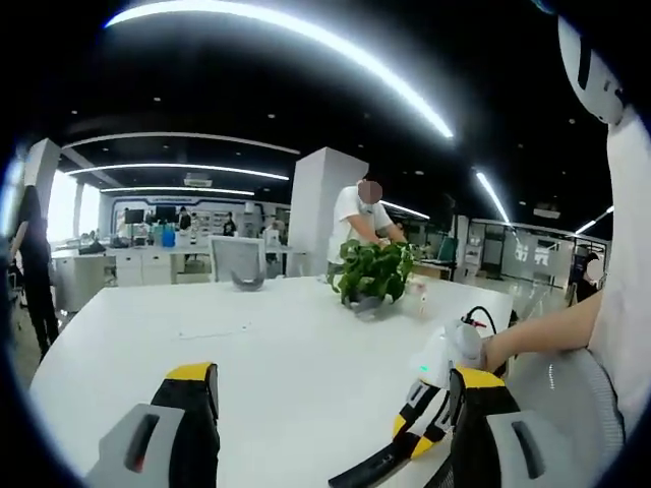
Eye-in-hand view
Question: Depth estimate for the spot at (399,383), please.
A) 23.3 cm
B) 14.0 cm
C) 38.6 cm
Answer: C)

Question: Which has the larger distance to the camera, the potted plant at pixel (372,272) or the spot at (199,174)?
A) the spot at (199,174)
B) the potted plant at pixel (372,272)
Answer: A)

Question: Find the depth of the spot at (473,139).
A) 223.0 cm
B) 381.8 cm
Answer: A)

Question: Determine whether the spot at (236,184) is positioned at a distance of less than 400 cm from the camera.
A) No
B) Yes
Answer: A)

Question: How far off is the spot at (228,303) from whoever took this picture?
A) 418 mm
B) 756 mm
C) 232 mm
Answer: B)

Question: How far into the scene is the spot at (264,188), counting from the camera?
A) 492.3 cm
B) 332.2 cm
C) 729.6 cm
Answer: A)

